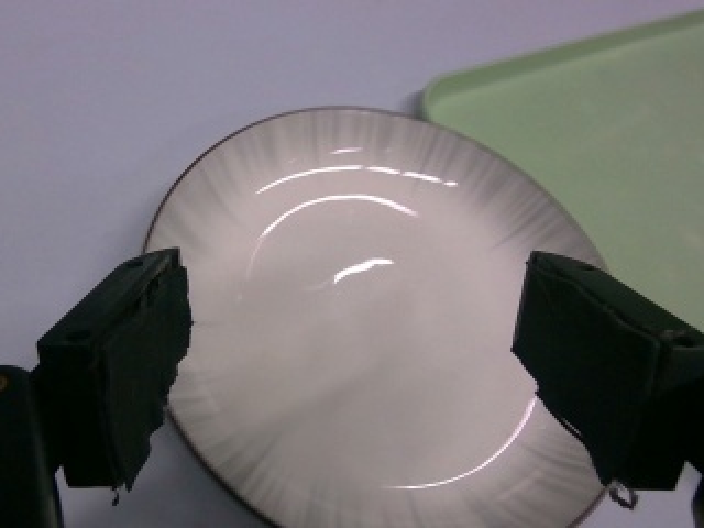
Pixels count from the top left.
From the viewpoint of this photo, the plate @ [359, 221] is 21.9 centimeters away.
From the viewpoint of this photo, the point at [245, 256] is 19.5 centimeters away.
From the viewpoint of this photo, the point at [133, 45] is 24.9 centimeters away.
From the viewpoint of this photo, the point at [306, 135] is 20.9 centimeters away.
